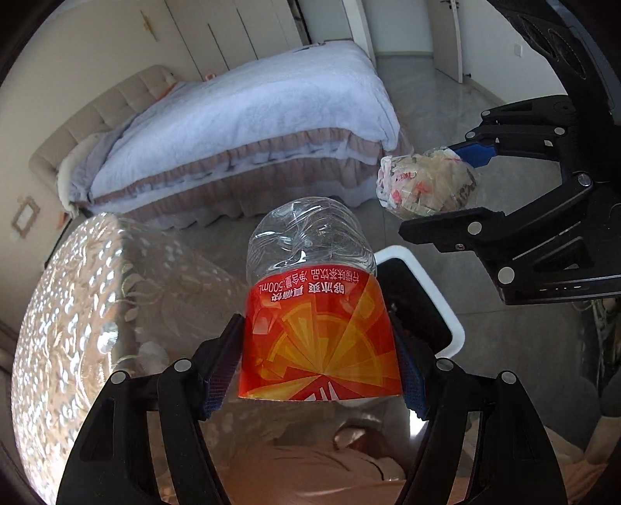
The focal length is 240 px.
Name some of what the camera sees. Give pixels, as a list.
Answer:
- empty clear plastic bottle (314, 295)

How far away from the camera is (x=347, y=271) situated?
101 mm

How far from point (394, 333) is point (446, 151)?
0.328 feet

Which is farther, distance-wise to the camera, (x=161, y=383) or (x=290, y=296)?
(x=290, y=296)

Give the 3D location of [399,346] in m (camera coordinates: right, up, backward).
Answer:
(0.035, -0.034, -0.087)

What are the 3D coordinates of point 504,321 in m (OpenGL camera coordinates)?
(0.541, -0.171, -0.487)

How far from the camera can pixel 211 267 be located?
1.239ft

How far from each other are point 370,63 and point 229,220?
884 mm

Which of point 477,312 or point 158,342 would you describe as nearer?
point 158,342

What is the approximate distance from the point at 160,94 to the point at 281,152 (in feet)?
7.412

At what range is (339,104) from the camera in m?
0.502

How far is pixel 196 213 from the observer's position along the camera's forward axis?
0.974 m

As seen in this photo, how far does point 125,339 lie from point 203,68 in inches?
145.39

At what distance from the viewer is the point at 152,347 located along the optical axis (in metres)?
0.124

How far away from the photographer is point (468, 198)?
0.102 metres

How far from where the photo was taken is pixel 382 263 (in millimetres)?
381

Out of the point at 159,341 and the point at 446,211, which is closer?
the point at 446,211

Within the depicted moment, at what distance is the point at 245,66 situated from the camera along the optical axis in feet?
4.272
